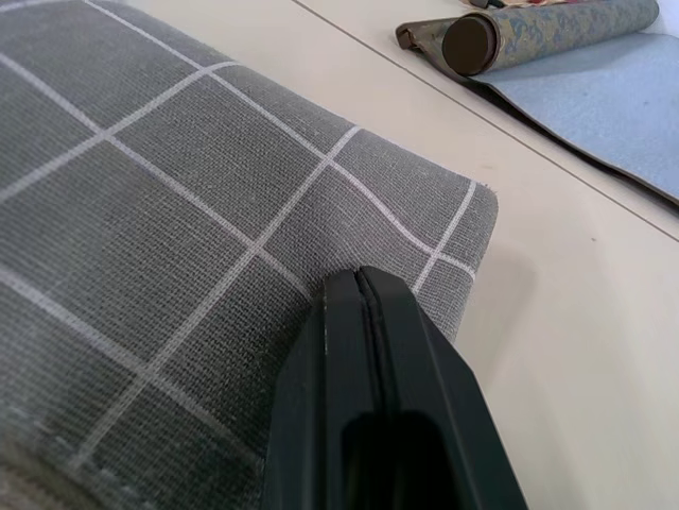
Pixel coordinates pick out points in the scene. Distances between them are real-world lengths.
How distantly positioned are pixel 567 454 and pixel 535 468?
12 mm

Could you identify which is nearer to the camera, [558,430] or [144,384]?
[144,384]

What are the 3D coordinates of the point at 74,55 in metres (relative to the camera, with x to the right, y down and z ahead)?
(-0.060, -0.046, 0.096)

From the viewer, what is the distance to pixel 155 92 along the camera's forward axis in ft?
0.323

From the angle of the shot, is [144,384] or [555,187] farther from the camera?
[555,187]

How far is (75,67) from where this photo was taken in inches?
3.70

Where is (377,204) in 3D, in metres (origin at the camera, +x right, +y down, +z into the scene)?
(0.011, -0.013, 0.110)

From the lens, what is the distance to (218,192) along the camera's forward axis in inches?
3.61

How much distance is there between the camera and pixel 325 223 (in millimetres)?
99

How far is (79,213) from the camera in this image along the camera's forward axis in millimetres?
78

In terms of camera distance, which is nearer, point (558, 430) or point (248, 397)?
point (248, 397)

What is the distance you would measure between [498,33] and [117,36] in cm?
19.8

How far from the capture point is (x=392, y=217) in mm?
110

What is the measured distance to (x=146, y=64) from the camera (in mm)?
103

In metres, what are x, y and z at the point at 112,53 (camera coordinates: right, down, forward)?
(-0.054, -0.049, 0.101)

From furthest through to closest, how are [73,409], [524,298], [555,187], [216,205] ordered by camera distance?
[555,187], [524,298], [216,205], [73,409]

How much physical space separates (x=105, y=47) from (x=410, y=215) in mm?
87

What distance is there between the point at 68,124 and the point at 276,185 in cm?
4.4

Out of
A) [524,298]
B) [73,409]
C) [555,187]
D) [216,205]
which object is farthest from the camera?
[555,187]

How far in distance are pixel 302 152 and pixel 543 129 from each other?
18.1 centimetres

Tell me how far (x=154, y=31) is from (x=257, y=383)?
0.328 feet

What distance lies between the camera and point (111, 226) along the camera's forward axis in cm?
7.9

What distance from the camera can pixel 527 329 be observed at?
13.7cm
